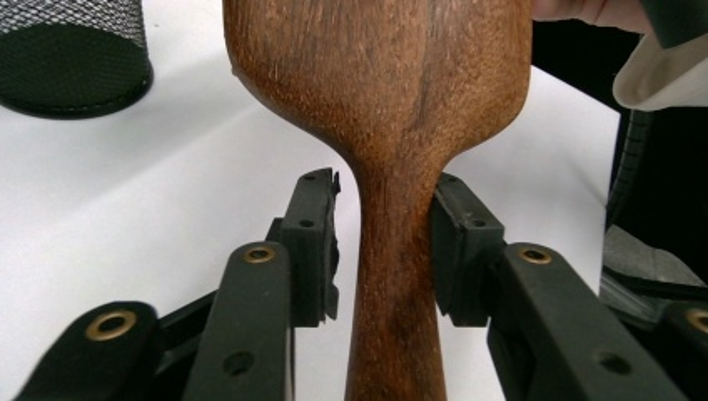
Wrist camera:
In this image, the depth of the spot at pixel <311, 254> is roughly 73 mm.
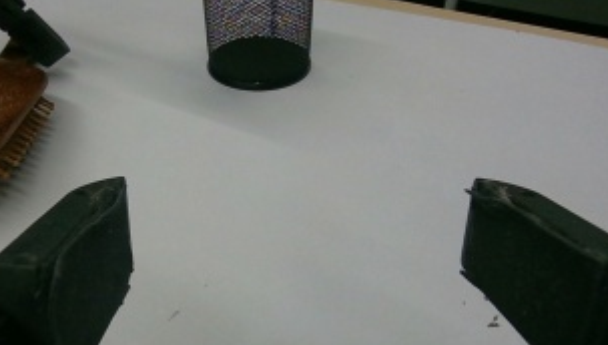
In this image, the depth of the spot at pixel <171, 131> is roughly 279 mm.
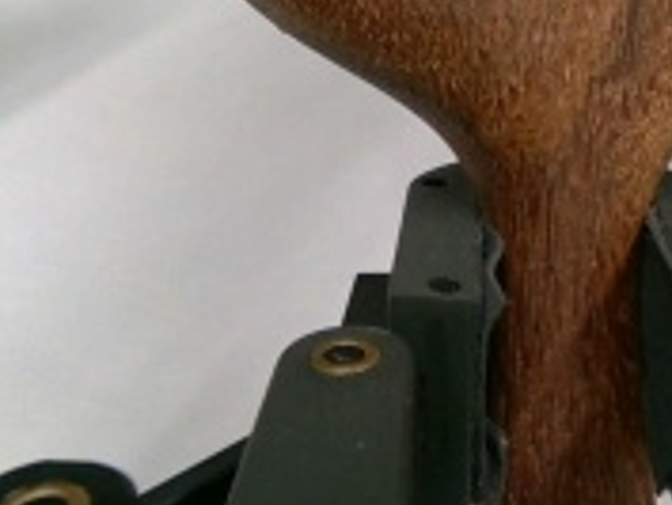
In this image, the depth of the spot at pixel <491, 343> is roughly 86 mm.
